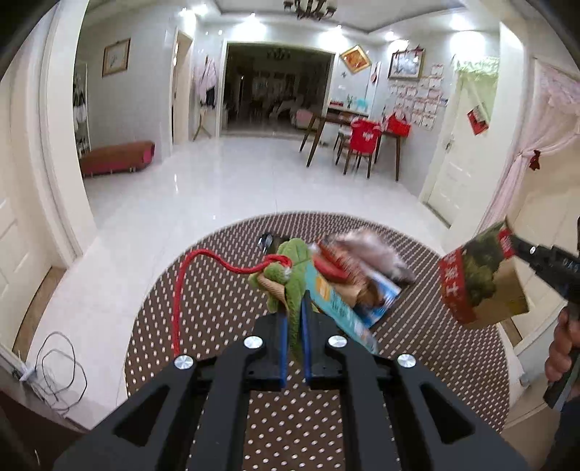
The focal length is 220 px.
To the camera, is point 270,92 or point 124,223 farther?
point 270,92

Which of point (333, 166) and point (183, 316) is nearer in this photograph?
point (183, 316)

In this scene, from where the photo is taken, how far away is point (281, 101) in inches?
186.76

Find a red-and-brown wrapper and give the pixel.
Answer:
(334, 263)

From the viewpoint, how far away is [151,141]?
2.60 metres

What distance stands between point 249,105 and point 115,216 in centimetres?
444.9

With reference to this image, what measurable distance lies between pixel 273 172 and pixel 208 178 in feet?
2.68

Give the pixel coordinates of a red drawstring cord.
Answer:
(202, 251)

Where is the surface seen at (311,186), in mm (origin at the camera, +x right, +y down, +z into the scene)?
(230, -643, 2539)

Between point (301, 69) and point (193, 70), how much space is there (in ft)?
8.22

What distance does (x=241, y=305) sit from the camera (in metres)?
0.29

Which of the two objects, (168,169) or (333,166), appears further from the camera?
(333,166)

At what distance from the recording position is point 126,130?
2.38m

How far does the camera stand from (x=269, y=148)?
3.73 meters

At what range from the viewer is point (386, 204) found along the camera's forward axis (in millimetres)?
2478

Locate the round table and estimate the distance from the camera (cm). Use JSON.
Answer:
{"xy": [225, 301], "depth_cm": 29.0}

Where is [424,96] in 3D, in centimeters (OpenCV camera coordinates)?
(193.9, -214.1, 234.8)

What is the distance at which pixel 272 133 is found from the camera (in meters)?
4.51

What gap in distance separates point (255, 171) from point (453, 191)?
2.53 meters

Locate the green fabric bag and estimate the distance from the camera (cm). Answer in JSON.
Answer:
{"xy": [290, 275], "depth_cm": 11.8}

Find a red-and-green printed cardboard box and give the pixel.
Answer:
[479,275]

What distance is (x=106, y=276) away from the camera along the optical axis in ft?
3.62
